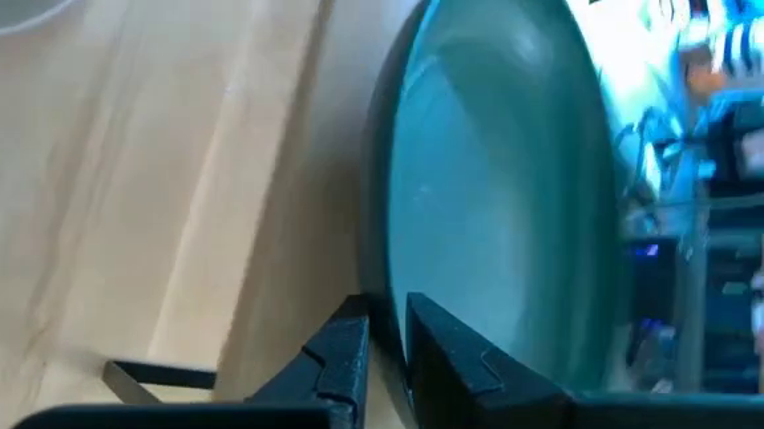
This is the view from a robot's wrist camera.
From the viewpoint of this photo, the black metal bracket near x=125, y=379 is 9.4 inches away.
